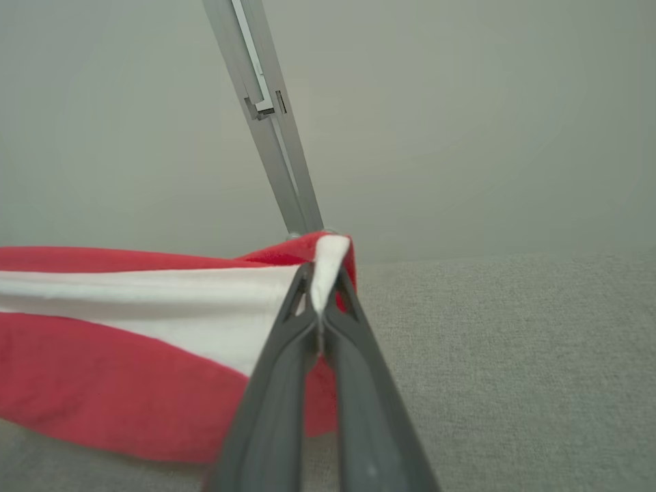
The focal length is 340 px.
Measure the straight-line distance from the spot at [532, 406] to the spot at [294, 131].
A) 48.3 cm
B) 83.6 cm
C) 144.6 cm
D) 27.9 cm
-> A
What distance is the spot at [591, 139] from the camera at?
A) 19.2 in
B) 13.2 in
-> A
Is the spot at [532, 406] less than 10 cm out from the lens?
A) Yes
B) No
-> B
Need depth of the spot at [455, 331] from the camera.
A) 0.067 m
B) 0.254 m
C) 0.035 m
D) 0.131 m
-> B
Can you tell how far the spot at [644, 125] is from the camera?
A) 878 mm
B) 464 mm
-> B
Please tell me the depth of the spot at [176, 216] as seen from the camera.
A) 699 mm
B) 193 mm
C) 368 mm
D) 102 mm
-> A
